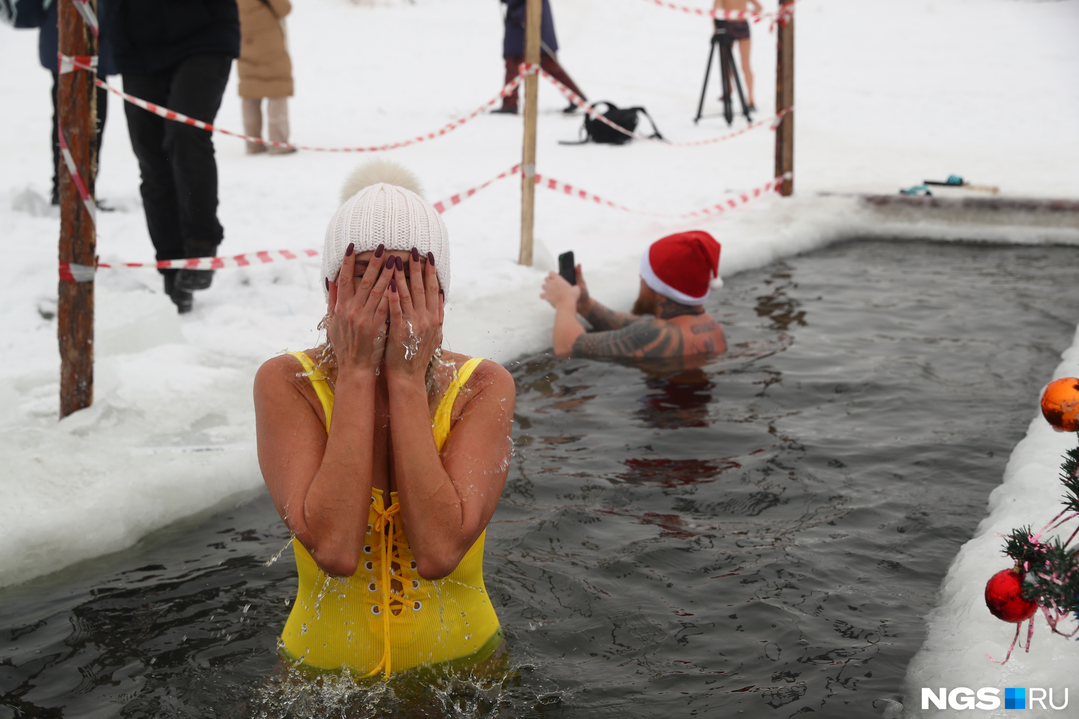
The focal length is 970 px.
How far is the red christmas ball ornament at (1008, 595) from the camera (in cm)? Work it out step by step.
Endpoints: (997, 572), (1020, 622)
Actual size ≈ 10.5 cm
Size in pixels = √((1020 − 997)² + (622 − 572)²) = 55 px
Distance = focal length × actual size / size in pixels = 970 × 10.5 / 55 = 185.2 cm
